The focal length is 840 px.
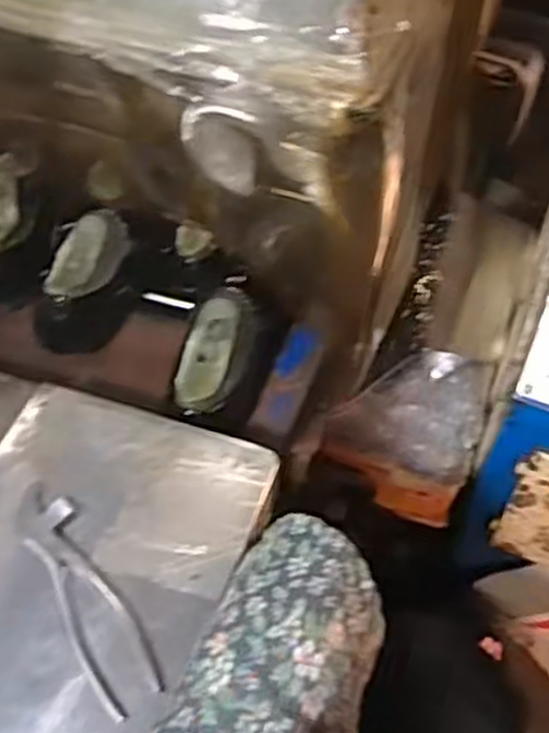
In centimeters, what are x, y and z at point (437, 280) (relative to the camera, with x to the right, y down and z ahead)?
(20.9, -11.0, 106.0)

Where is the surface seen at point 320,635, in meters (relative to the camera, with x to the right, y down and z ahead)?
(0.031, 0.181, 0.561)

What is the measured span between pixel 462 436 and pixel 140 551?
23.02 inches

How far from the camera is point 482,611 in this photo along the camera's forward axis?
1280 millimetres

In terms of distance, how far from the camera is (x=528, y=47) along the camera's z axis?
1.613 metres

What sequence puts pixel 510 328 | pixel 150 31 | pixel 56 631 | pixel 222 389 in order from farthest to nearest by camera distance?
pixel 510 328, pixel 222 389, pixel 56 631, pixel 150 31

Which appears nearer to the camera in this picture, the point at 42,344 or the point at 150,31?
the point at 150,31

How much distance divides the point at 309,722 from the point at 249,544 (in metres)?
0.154

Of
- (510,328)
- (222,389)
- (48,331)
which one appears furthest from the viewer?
(510,328)

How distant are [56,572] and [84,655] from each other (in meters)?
0.066

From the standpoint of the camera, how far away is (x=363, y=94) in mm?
511

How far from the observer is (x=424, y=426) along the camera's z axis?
3.646 feet

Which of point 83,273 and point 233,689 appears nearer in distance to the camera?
point 233,689

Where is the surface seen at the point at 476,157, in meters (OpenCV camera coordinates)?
(0.356, -0.367, 1.453)

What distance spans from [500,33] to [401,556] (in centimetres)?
102.4

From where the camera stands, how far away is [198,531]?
2.155 feet

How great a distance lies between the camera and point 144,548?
652 mm

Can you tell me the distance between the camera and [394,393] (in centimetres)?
118.1

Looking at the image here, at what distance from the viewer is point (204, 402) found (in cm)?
73.0

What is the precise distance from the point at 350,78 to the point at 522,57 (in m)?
1.268

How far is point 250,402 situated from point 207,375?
0.261 ft

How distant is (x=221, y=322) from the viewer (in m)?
0.744
